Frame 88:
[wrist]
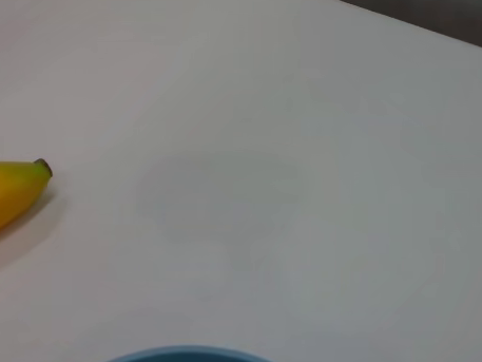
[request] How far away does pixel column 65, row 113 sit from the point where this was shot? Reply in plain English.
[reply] Roughly 42.8 centimetres.
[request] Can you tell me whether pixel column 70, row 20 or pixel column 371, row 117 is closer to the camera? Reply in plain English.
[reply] Pixel column 371, row 117 is closer.
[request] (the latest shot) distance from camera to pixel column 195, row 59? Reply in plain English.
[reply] 47.3 centimetres from the camera.
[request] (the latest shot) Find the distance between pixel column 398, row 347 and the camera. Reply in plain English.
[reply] Around 31.3 centimetres.
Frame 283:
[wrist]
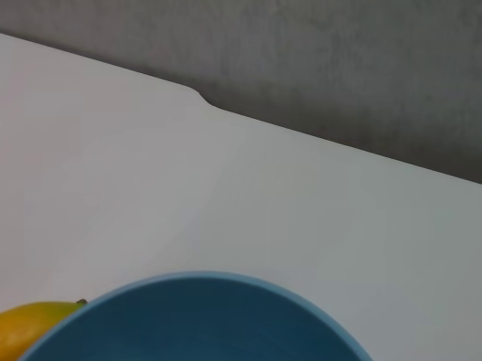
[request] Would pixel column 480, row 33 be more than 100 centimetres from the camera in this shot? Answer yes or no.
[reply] no
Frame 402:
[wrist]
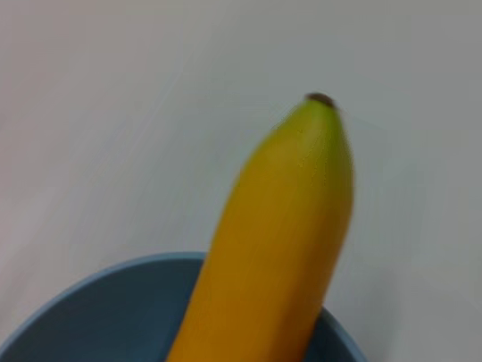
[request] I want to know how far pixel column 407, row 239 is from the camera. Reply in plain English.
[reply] 26.7 centimetres from the camera.
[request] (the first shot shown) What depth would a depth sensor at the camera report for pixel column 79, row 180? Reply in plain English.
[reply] About 38.6 centimetres.
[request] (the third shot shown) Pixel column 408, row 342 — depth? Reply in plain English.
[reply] 23.7 centimetres.
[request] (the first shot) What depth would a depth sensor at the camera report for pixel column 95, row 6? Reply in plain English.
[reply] Roughly 51.8 centimetres from the viewpoint.
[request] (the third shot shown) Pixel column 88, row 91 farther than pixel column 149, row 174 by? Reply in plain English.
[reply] 7.2 centimetres.
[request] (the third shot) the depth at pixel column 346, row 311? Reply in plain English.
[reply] Depth: 25.3 centimetres.
